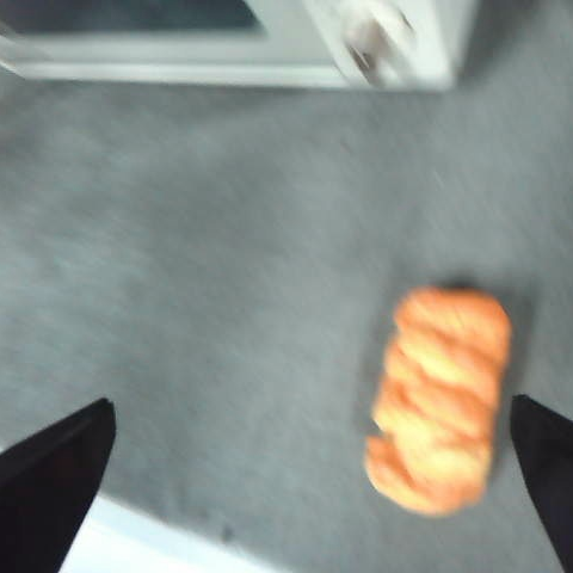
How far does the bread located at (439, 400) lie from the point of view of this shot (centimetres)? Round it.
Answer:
26cm
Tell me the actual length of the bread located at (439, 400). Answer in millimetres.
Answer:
111mm
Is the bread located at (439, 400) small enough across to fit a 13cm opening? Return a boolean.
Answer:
True
